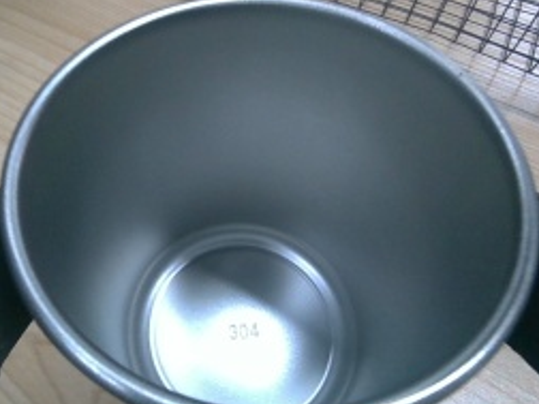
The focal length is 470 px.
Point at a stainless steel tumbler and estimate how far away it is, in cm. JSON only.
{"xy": [272, 221], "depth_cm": 12.5}
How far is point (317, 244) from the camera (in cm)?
12.0
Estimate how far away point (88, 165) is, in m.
0.09
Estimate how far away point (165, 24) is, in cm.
9.1
